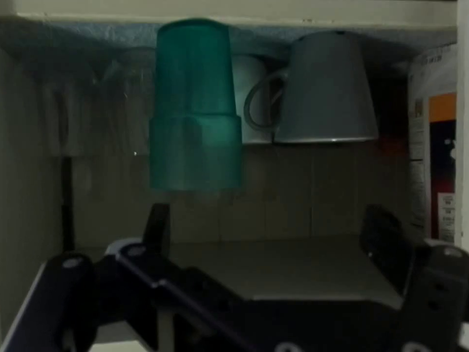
1. Which one, the translucent teal tumbler or the cup, is not the leftmost of the two?
the cup
2. If the picture were gradually cropped from its left side, which of the cup or the translucent teal tumbler would survive longer?
the cup
